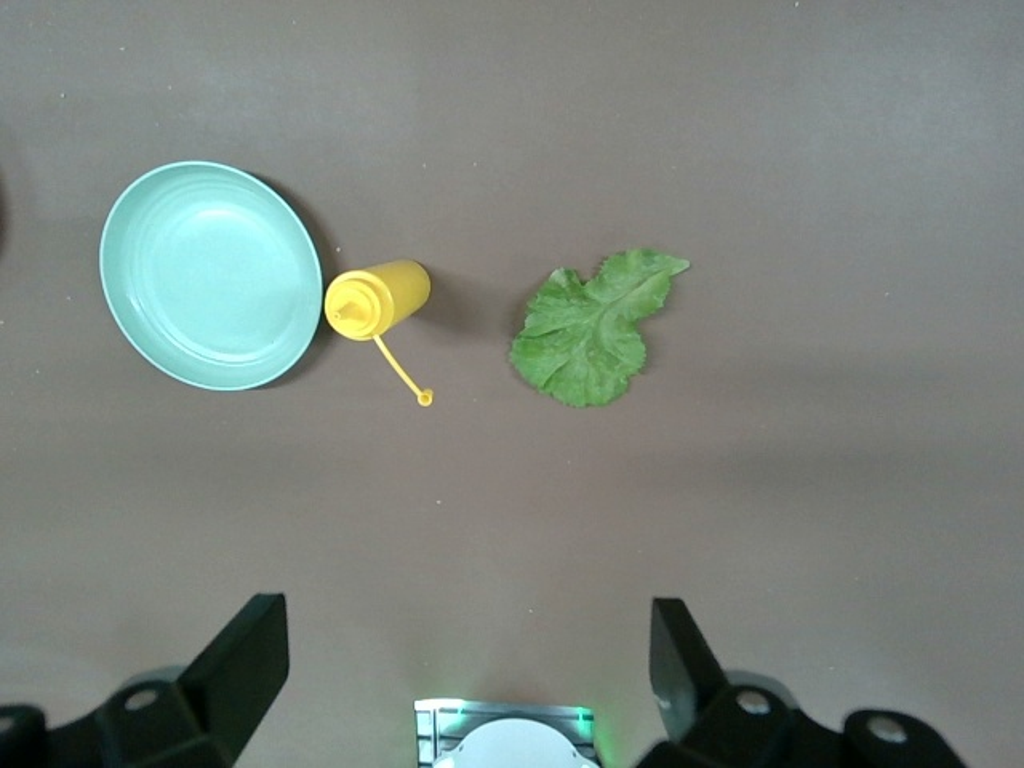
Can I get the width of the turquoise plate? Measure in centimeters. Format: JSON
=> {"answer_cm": 19.8}
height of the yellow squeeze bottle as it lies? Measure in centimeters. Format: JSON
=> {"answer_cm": 15.6}
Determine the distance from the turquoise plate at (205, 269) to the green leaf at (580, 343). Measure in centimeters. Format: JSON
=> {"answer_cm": 34.2}
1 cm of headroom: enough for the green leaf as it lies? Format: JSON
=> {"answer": false}
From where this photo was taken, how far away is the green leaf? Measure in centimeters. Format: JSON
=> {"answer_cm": 54.7}
